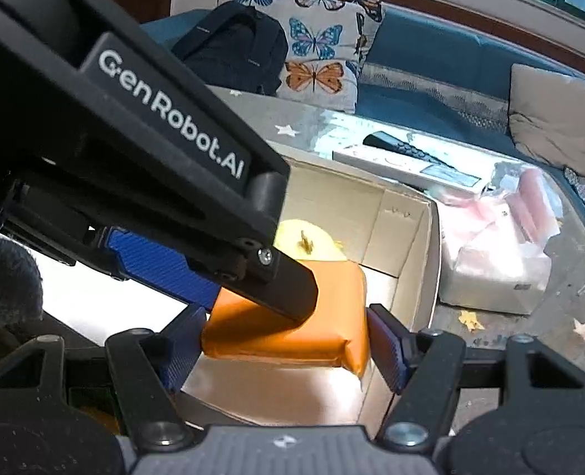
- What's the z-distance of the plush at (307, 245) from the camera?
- 0.22 meters
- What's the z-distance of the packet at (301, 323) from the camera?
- 0.13 meters
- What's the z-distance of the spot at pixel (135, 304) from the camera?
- 0.24 meters
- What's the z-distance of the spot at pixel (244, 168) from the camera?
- 0.08 meters
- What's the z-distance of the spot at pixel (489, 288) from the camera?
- 0.27 meters
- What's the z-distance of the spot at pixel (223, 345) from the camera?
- 0.13 meters
